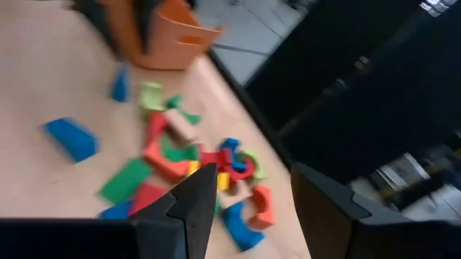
Horizontal move in the image needed to bring the orange bin at column 181, row 40 to the blue block at column 75, row 139: left.
In the photo, the blue block at column 75, row 139 appears, relative to the red block at column 149, row 193, more to the left.
Vertical direction in the photo, the red block at column 149, row 193 to the orange bin at column 181, row 40: up.
toward the red block at column 149, row 193, the camera-relative depth direction for the orange bin at column 181, row 40: closer
toward the orange bin at column 181, row 40, the camera-relative depth direction for the blue block at column 75, row 139: farther
